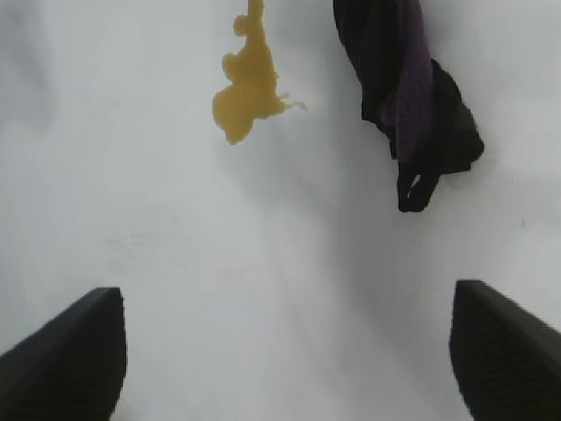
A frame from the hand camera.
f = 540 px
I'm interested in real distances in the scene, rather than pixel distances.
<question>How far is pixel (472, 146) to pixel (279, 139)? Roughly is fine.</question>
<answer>That's roughly 13cm.</answer>
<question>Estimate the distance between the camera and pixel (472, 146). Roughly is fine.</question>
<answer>Its depth is about 25cm.</answer>
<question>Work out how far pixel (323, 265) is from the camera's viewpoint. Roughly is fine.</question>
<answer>Looks like 34cm.</answer>
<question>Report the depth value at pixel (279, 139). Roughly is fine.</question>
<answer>Its depth is about 34cm.</answer>
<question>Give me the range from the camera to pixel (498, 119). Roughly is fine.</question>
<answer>Maybe 26cm.</answer>
